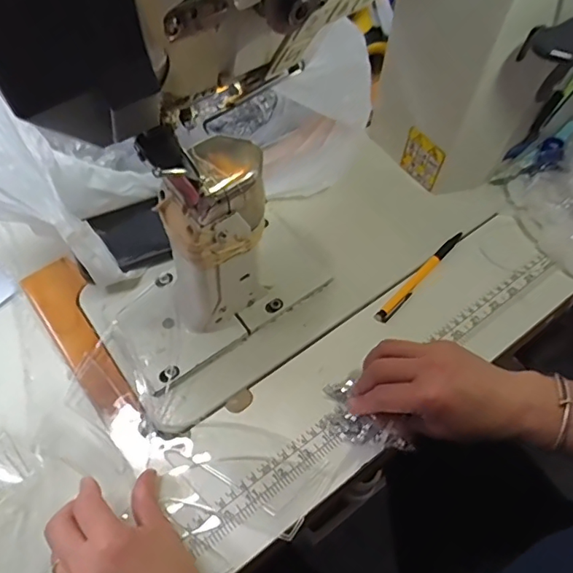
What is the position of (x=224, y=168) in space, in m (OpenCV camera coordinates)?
(-0.042, -0.080, 0.353)

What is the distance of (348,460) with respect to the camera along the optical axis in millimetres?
416

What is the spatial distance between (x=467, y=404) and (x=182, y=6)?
31.2 cm

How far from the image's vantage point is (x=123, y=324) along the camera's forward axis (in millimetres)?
478

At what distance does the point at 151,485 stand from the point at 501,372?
0.935 ft

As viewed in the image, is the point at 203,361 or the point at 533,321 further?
the point at 533,321

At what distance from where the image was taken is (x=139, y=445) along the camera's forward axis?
434mm

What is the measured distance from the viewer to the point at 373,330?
483mm

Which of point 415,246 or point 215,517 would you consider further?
point 415,246

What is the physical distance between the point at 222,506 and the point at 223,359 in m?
0.125

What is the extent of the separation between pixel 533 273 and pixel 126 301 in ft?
1.302

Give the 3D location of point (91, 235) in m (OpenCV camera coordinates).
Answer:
(-0.175, -0.045, 0.469)

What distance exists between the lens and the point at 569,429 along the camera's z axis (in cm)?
39.0

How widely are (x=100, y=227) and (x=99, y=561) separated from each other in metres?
0.349

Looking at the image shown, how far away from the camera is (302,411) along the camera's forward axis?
447 mm

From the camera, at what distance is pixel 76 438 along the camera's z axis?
439 mm

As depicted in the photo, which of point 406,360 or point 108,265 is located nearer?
point 406,360

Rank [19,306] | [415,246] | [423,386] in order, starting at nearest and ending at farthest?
[423,386] → [19,306] → [415,246]

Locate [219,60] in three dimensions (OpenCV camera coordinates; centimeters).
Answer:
(-3.4, -11.5, 26.7)

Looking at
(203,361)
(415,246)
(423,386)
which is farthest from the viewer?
(415,246)

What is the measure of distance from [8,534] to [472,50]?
0.559 meters

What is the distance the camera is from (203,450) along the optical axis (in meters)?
0.426

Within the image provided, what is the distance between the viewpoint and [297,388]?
0.460m
